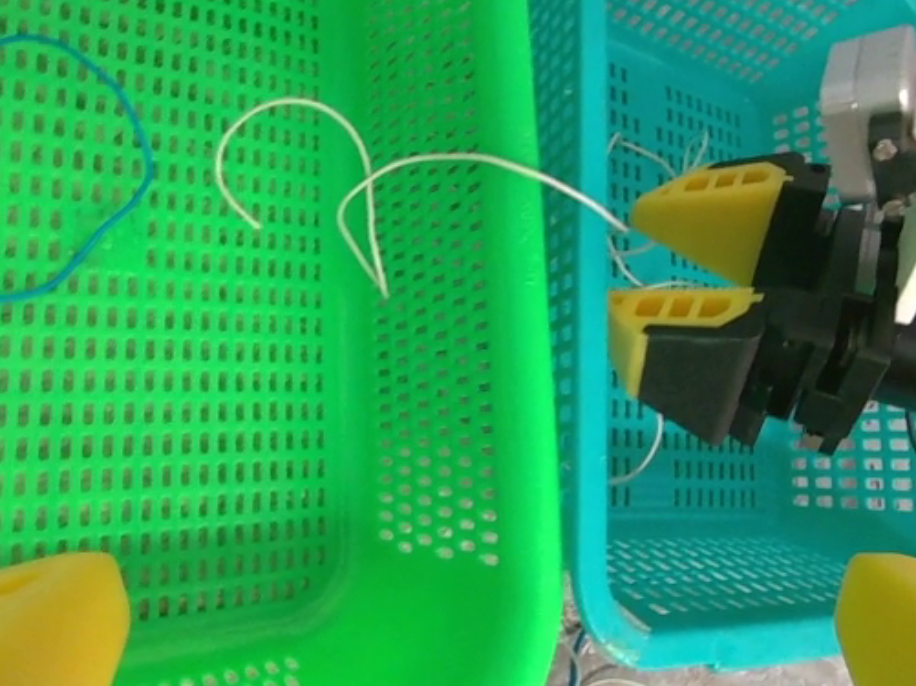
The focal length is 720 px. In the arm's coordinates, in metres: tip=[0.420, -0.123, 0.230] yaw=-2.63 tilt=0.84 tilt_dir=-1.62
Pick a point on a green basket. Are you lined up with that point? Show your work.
Green basket: at (308, 461)
Spot straight below the gripper: (200, 532)
Gap right in the picture ≈ 0.040 m
Gap up in the picture ≈ 0.027 m
Picture right, in the arm's axes = (cos(yaw), sin(yaw)) = (cos(-2.63), sin(-2.63)) = (-0.872, -0.490)
Picture up, in the arm's axes = (-sin(yaw), cos(yaw)) = (0.490, -0.872)
Move = gap right · picture right + gap up · picture up = 0.040 · (-0.872, -0.490) + 0.027 · (0.490, -0.872) = (-0.022, -0.043) m
Target = tip + move = (0.420, -0.123) + (-0.022, -0.043) = (0.398, -0.166) m
Distance to move = √((-0.022)² + (-0.043)²) = 0.048 m
Lined up (within 0.02 m)? 0.048 ≥ 0.02, so no
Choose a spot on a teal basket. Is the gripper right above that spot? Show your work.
Teal basket: at (690, 4)
Spot straight below the gripper: (200, 532)
Gap right in the picture ≈ 0.230 m
Gap up in the picture ≈ 0.280 m
Picture right, in the arm's axes = (cos(yaw), sin(yaw)) = (cos(-2.63), sin(-2.63)) = (-0.872, -0.490)
Picture up, in the arm's axes = (-sin(yaw), cos(yaw)) = (0.490, -0.872)
Move = gap right · picture right + gap up · picture up = 0.230 · (-0.872, -0.490) + 0.280 · (0.490, -0.872) = (-0.063, -0.357) m
Target = tip + move = (0.420, -0.123) + (-0.063, -0.357) = (0.357, -0.480) m
Distance to move = √((-0.063)² + (-0.357)²) = 0.363 m
Lined up (within 0.02 m)? 0.363 ≥ 0.02, so no
